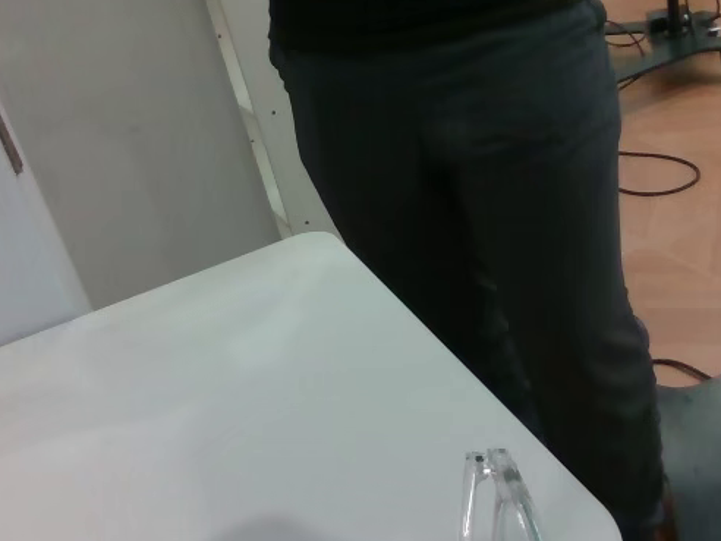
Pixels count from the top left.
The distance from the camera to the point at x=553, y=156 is 83.4 cm.
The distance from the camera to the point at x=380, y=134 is 88.5 cm.
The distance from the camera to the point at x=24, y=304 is 64.0 cm.
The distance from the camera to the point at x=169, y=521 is 43.2 cm.
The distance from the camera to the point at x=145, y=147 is 160.9 cm.
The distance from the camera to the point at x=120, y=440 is 50.2 cm.
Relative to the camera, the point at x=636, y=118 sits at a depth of 265.1 cm.
